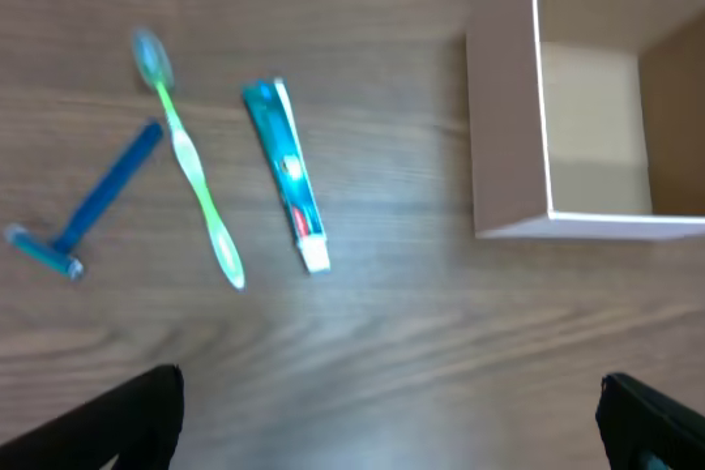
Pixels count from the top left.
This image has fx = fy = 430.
Q: Where would you grab the blue razor seen at x=90, y=206, its right or left side, to pull it in toward the middle of the image? Answer in JSON.
A: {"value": "right"}
Q: Reading this photo left to right like a line of text, which comes first, the teal toothpaste tube seen at x=287, y=172 or the blue razor seen at x=90, y=206? Answer in JSON.
A: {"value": "the blue razor"}
